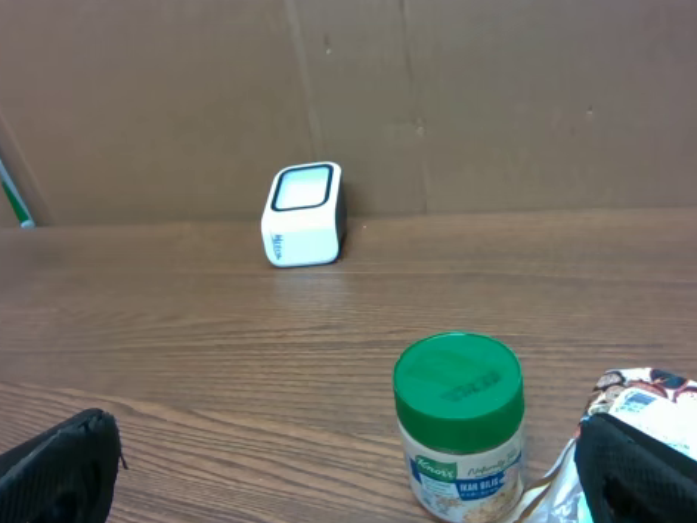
As the crow flies, the green-lidded jar located at <459, 429> to the spot at <421, 110> is 0.442m.
Along the depth axis, the spot at <55, 308> lies beyond the green-lidded jar located at <459, 429> by 0.372m.
Of the two, the spot at <201, 248> and the scanner located at <304, 216>, the farther is the spot at <201, 248>.
